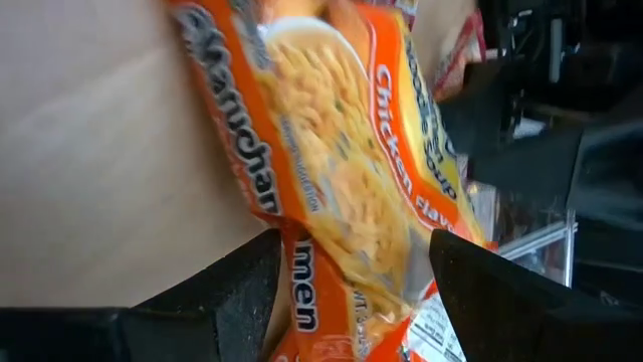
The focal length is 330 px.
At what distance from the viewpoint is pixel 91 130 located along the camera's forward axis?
7.9 centimetres

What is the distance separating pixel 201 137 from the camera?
0.339 ft

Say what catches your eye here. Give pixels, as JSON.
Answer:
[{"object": "packet", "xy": [342, 181]}]

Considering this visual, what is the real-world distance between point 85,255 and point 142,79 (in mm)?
48

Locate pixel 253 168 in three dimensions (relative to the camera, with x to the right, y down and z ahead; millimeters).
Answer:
(-22, -5, 100)

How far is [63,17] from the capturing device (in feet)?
0.241

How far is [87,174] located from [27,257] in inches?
0.85

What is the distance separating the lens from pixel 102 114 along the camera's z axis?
8.1 cm

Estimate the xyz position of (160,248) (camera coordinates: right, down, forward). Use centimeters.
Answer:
(-4.8, 1.9, 9.5)

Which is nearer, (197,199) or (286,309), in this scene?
(197,199)

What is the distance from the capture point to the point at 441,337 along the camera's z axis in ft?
0.509

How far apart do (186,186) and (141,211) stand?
0.015 meters

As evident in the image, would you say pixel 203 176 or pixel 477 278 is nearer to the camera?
pixel 477 278

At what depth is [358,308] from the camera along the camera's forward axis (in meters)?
0.104

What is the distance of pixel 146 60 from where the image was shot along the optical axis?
8.8 centimetres

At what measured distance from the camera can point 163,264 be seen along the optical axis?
96 millimetres

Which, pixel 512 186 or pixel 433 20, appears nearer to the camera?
pixel 512 186

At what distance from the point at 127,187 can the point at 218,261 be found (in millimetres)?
33
